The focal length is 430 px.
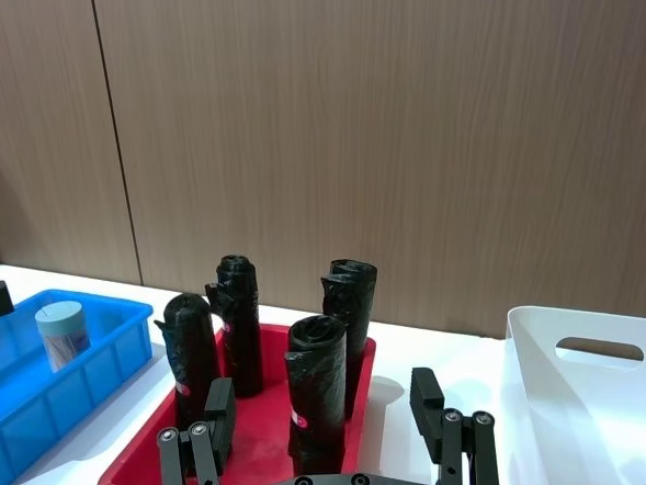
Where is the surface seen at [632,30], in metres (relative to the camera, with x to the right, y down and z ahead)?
(0.310, -0.213, 0.442)

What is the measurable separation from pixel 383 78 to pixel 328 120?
8.5cm

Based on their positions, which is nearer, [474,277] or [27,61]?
[474,277]

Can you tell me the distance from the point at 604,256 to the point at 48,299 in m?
0.713

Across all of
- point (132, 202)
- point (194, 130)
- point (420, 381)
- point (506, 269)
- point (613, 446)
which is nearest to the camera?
point (420, 381)

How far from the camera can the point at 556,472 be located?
39.5 cm

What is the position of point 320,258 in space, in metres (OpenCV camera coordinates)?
(-0.004, 0.023, 0.636)

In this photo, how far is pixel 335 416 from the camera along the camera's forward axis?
1.072 ft

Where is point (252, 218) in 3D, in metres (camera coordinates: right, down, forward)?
(-0.105, -0.035, 0.644)

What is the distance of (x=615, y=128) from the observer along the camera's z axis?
47.7 centimetres

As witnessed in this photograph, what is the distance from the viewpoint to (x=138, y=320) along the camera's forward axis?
0.509 meters

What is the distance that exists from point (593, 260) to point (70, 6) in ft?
2.562

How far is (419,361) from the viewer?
554 mm

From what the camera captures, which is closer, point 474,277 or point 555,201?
point 555,201

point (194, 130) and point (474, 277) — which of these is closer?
point (474, 277)

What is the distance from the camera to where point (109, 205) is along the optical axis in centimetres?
71.0

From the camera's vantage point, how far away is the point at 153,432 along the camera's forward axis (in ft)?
1.130

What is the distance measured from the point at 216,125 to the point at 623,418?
1.963 ft

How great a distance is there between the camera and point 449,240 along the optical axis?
574 mm

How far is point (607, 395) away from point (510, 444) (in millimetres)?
162

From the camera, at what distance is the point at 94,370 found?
0.452 metres

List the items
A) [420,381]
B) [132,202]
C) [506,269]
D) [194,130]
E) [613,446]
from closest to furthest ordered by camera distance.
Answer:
[420,381] < [613,446] < [506,269] < [194,130] < [132,202]

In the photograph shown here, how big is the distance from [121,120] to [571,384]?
690 mm
